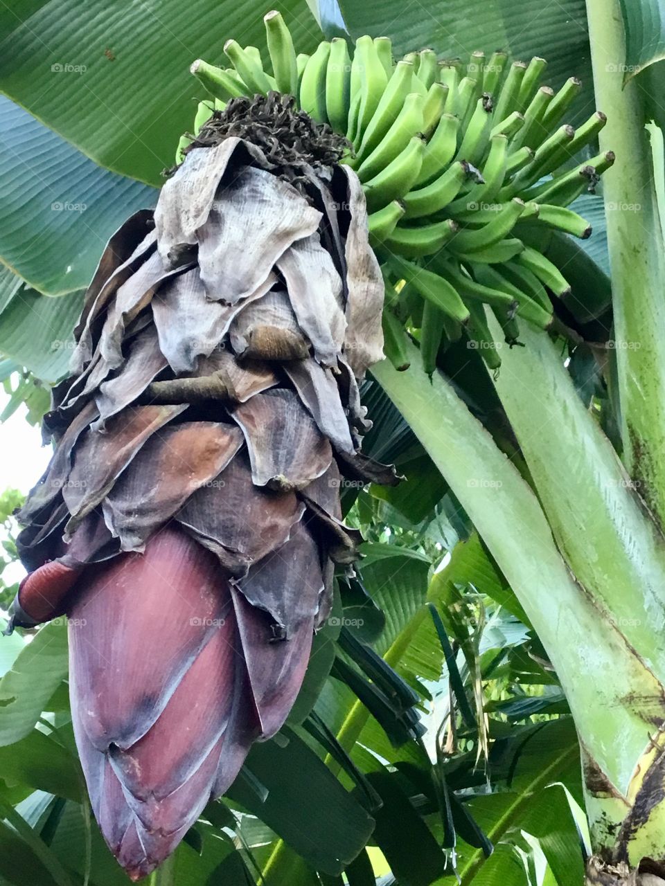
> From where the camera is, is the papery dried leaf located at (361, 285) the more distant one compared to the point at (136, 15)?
No
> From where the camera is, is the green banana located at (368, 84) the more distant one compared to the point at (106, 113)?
No
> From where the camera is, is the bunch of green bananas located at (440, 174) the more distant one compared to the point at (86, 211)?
No
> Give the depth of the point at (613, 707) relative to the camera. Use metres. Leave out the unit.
1.223
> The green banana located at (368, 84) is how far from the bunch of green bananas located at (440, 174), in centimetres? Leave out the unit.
11.7
